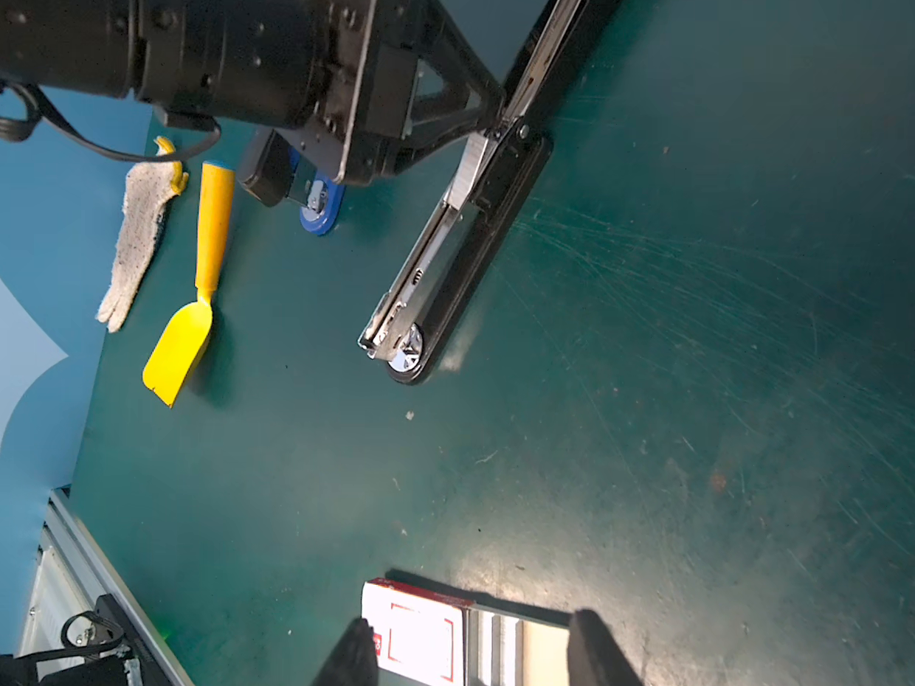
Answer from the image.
The staples at 498,656 doesn't move. Which direction in the frame, up or down, does the yellow plastic scoop at 181,347 have to travel to reach it?
1. up 2. down

2.

Is moving the gripper left a move away from the staples at 498,656?
1. Yes 2. No

1.

To bring the yellow plastic scoop at 181,347 to the staples at 498,656, is the motion to the right or to the left in the image?
1. right 2. left

1.

does moving the yellow plastic scoop at 181,347 to the staples at 498,656 mean bringing it closer to the camera or farther from the camera?
1. farther 2. closer

2.

